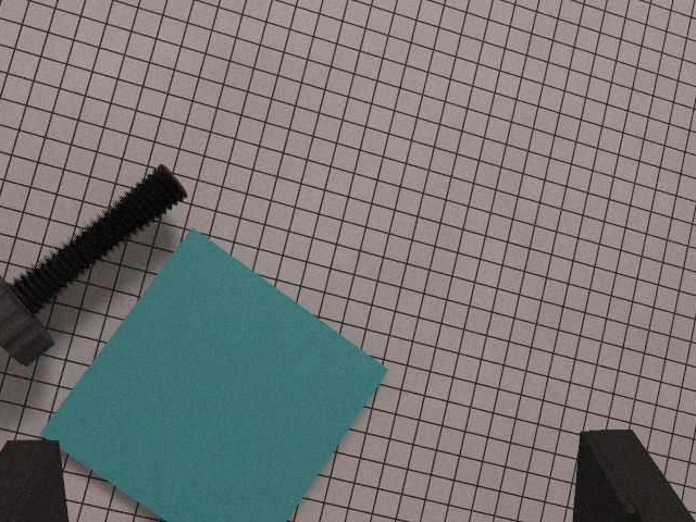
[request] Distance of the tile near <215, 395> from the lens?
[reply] Roughly 33.2 centimetres.
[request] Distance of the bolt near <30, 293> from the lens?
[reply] Roughly 30.2 centimetres.
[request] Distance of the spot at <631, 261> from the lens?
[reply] Roughly 37.8 centimetres.
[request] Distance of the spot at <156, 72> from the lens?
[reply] Roughly 34.2 centimetres.
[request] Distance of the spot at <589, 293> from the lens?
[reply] Roughly 37.3 centimetres.
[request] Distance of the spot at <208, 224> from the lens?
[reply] Roughly 34.1 centimetres.
